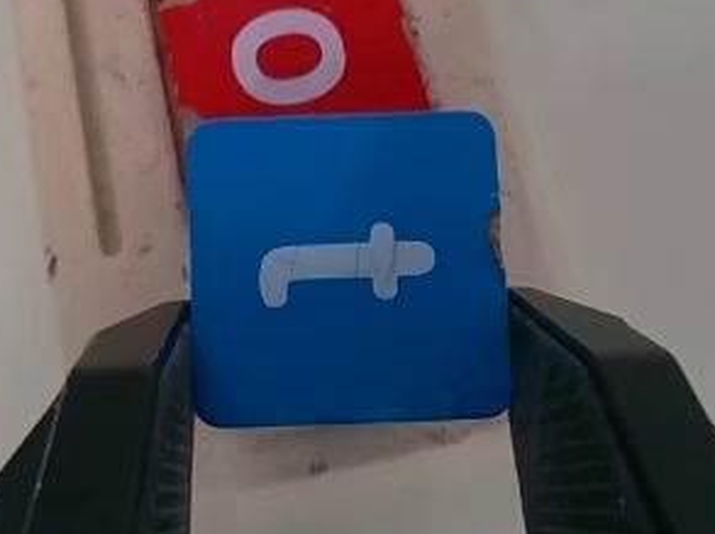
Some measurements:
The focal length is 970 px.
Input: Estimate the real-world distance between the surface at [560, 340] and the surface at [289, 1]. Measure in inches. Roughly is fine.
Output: 2 inches or so.
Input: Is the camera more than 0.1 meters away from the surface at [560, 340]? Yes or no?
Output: No.
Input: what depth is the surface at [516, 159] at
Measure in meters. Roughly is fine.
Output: About 0.13 meters.
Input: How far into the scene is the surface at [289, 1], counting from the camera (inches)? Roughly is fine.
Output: Roughly 5 inches.
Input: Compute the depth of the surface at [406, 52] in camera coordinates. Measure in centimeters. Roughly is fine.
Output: About 12 centimeters.
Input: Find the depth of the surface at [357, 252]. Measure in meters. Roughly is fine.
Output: The surface at [357, 252] sits about 0.09 meters away.
